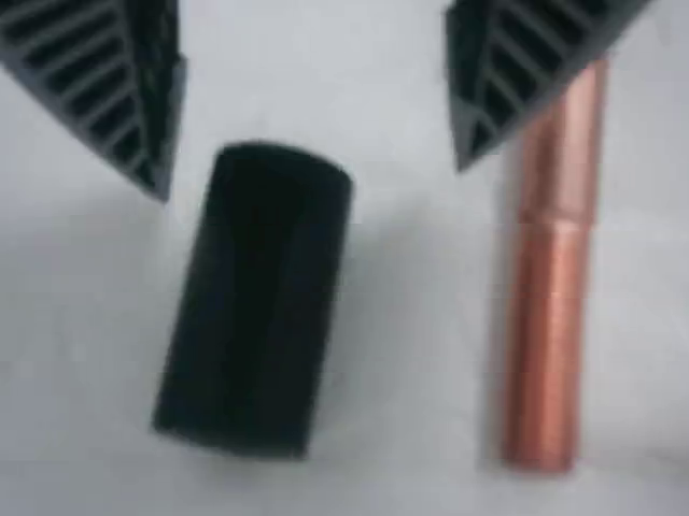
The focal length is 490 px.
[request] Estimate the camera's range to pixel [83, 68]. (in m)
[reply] Somewhere near 0.08 metres.
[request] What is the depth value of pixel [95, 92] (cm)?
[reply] Maybe 8 centimetres.
